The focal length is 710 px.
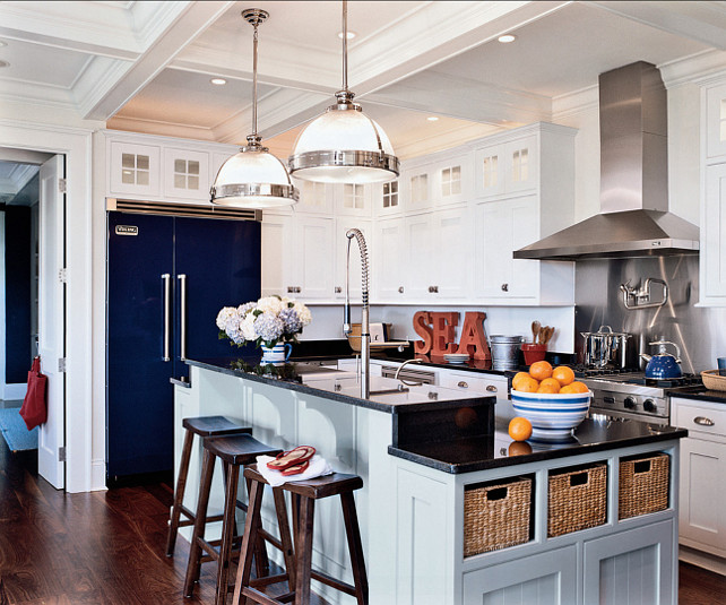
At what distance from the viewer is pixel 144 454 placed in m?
5.20

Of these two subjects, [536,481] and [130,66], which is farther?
[130,66]

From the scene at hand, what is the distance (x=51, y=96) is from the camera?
4.84 metres

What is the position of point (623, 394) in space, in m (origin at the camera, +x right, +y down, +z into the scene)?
(1.47, 0.52, 3.98)

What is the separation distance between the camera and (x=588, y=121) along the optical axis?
4852mm

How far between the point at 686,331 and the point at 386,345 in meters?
2.57

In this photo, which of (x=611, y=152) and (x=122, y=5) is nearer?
(x=122, y=5)

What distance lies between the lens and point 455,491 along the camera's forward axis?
2.15 m

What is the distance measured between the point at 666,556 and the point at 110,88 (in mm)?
3734

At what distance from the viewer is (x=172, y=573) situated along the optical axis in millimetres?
3535

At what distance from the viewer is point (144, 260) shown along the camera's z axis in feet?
17.0

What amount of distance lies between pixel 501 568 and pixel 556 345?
3.09 m

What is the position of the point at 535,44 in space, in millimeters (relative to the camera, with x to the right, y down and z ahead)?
(962, -1439, 3941)

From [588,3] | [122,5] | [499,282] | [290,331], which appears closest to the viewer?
[588,3]

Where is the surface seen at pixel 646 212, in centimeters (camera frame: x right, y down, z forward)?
(172, -55, 429)

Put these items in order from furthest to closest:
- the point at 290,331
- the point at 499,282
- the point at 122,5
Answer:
the point at 499,282 → the point at 290,331 → the point at 122,5

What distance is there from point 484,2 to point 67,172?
3269 mm

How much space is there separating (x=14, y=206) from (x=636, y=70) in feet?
27.3

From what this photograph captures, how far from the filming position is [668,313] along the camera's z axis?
14.4ft

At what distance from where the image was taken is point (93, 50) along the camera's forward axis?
3.45 metres

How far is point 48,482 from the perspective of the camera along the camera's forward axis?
526cm

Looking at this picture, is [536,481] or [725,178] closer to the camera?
[536,481]

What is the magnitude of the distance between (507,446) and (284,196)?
1.81m
